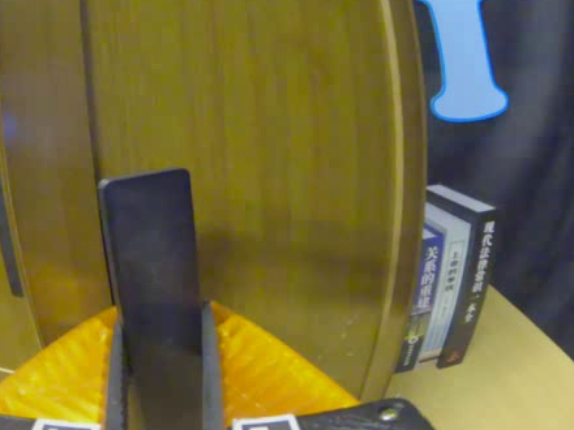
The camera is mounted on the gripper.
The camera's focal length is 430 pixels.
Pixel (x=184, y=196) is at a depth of 13.2 centimetres.
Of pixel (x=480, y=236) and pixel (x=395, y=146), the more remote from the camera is pixel (x=480, y=236).
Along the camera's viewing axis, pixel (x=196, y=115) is 16.9 centimetres out.
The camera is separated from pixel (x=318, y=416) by 8.3 centimetres.
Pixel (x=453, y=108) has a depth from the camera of 70.2 centimetres.
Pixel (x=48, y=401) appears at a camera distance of 8.0 centimetres.
